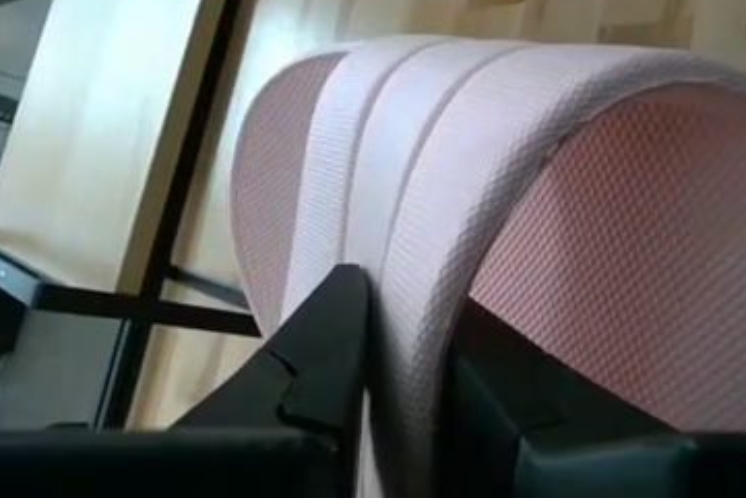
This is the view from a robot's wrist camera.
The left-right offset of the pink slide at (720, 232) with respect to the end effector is 6.5cm to the right.
